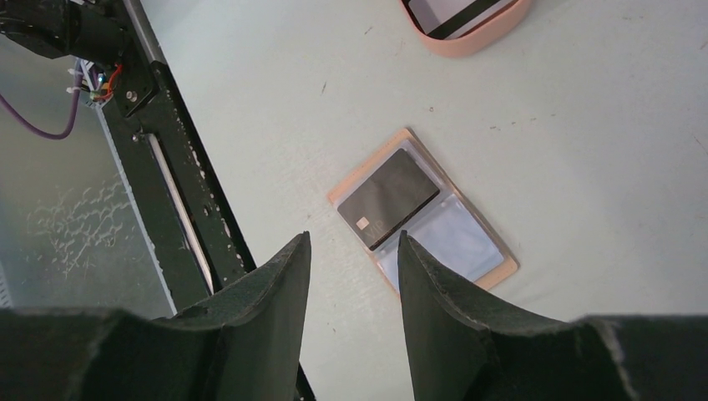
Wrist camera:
Is the target, the black card at (399, 190), left or right of where the fingers are?
A: left
B: right
Answer:
B: right
How much further along its pointing direction must the tool tip go to reach the level of the black card at (399, 190)?
A: 13cm
B: 7cm
C: 24cm
D: 4cm
Answer:
A: 13cm
